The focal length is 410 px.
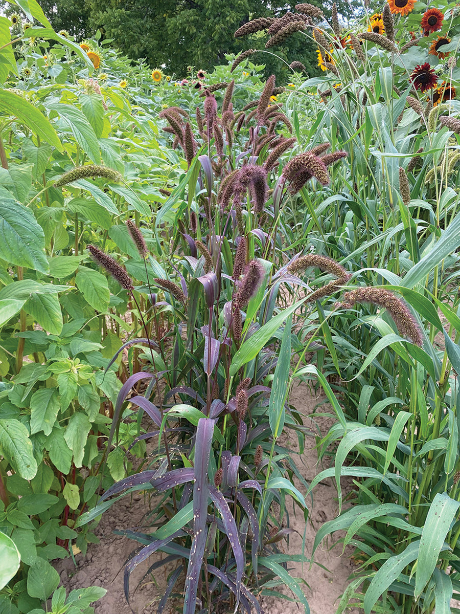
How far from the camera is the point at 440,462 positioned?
48.8 inches

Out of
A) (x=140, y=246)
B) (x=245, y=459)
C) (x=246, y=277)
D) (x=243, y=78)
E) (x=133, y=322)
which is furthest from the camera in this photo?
(x=243, y=78)

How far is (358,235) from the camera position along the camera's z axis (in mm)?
2082

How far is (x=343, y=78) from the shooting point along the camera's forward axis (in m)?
2.06

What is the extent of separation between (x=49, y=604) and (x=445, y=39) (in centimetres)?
403

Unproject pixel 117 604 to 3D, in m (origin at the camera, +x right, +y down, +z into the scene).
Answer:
(-0.38, 1.01, 1.38)

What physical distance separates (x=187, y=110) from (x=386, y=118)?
416 cm

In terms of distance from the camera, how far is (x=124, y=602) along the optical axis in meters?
1.39

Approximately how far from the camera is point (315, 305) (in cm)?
142

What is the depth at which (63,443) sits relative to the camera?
113 cm

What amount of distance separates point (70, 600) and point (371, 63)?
3.75 meters

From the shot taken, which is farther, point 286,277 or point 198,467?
point 286,277

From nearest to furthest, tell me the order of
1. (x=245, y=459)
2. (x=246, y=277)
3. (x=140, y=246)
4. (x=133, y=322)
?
(x=246, y=277), (x=140, y=246), (x=245, y=459), (x=133, y=322)

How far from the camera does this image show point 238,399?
987 mm

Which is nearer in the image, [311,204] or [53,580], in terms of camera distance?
[53,580]

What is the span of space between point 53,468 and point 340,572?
3.70ft

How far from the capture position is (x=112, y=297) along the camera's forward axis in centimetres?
147

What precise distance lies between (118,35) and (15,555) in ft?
58.3

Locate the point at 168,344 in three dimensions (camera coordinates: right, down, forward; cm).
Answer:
(-32, 19, 211)

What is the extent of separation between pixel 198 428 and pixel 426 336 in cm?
65

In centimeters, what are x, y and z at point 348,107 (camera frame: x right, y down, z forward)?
(59, -100, 203)

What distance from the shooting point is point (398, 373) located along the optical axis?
1.64m
